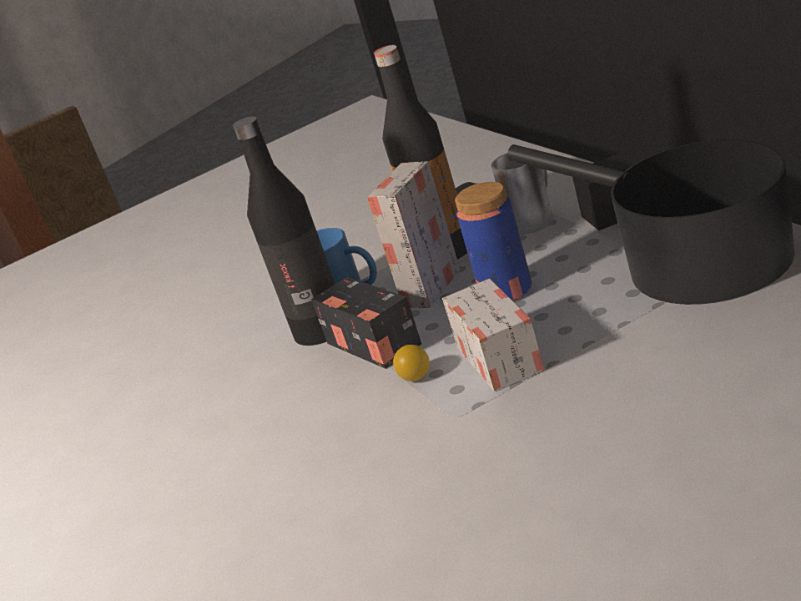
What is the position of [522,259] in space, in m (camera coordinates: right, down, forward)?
(0.152, -0.051, 1.467)

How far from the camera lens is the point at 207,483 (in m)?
1.320

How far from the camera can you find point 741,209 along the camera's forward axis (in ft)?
4.235

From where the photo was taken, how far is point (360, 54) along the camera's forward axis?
5.646 meters

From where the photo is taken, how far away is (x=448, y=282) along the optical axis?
1.568 meters

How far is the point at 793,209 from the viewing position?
174.9 cm

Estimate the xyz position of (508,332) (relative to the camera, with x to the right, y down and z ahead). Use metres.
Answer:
(0.118, 0.035, 1.291)

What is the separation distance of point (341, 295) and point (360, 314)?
66mm

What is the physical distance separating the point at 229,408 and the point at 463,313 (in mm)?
324

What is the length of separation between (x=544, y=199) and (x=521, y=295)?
20.3 centimetres

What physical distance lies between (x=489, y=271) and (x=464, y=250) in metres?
0.177

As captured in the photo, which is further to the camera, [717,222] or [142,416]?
[142,416]

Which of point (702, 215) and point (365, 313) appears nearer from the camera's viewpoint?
point (702, 215)

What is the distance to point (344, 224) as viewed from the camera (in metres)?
1.846

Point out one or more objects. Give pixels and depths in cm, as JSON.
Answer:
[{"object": "mug", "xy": [525, 193], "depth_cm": 160.4}, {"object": "ball", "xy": [411, 362], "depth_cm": 135.7}]

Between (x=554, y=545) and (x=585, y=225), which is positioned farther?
(x=585, y=225)

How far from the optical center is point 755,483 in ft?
3.501

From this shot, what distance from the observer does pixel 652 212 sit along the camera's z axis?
1.486 m
